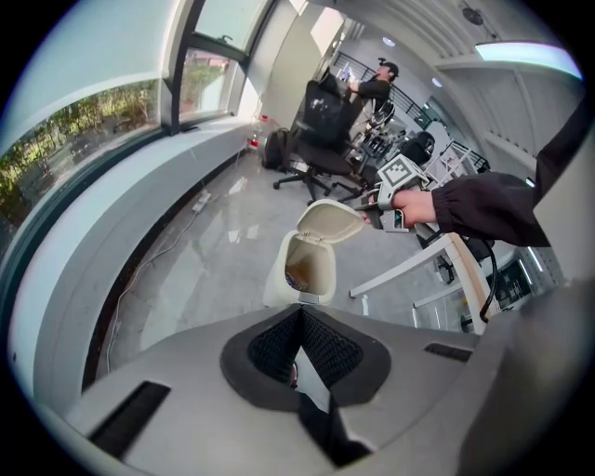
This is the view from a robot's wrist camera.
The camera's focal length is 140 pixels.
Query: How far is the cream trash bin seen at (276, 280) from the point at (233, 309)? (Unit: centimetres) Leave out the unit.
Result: 39.9
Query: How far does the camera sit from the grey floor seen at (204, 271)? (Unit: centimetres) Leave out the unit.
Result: 66.3
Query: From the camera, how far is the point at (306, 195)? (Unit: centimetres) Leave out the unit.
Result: 141.2
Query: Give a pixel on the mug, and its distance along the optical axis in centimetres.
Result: not found
